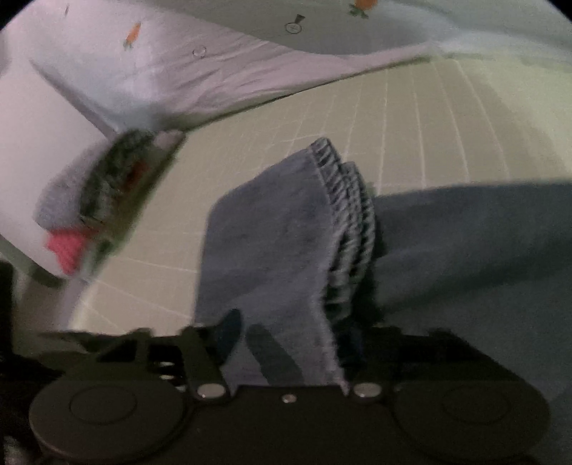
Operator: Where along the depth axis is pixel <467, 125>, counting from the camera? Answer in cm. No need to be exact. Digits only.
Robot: 20
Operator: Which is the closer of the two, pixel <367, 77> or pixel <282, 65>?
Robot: pixel <367, 77>
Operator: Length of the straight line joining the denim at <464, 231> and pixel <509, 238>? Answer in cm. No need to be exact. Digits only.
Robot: 3
